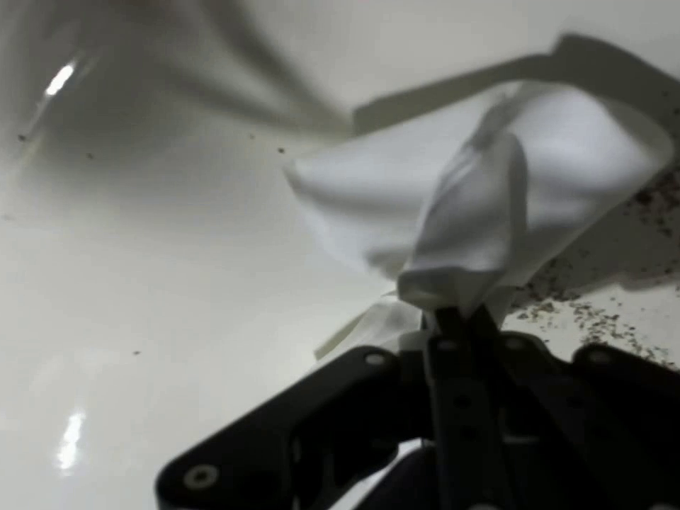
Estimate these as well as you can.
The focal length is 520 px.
Q: What's the depth to the spot at pixel (156, 372)?
[A] 18cm [B] 12cm
A: A
Q: What's the depth to the paper towel at pixel (563, 151)?
[A] 8cm [B] 5cm [C] 3cm [D] 12cm
A: D
Q: What's the depth to the spot at pixel (233, 354)?
[A] 10cm [B] 18cm
A: B
Q: What's the depth to the spot at pixel (10, 299)?
[A] 16cm [B] 11cm [C] 7cm [D] 5cm
A: A
Q: What's the depth to the spot at pixel (30, 387)?
[A] 9cm [B] 18cm [C] 4cm
A: B
Q: What's the depth to the spot at pixel (259, 65)?
[A] 7cm [B] 12cm [C] 4cm
A: B
